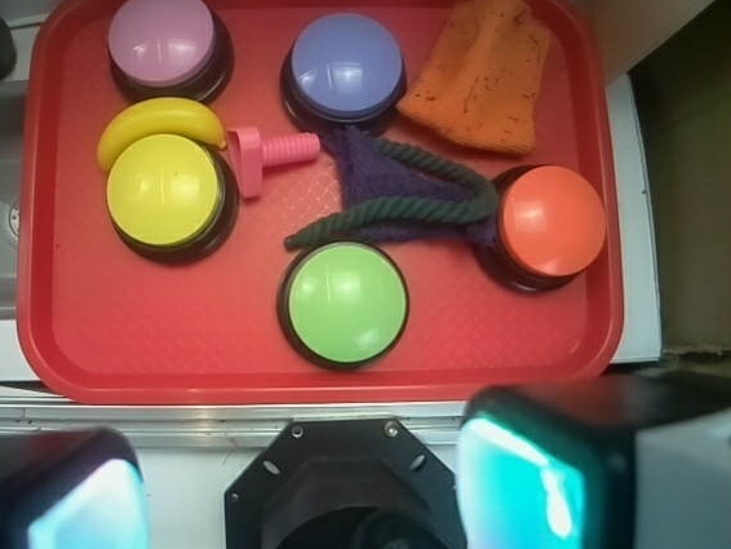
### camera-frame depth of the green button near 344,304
0.26 metres

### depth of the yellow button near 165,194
0.27 metres

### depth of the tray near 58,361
0.30 metres

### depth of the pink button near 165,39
0.28 metres

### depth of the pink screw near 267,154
0.28 metres

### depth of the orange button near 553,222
0.26 metres

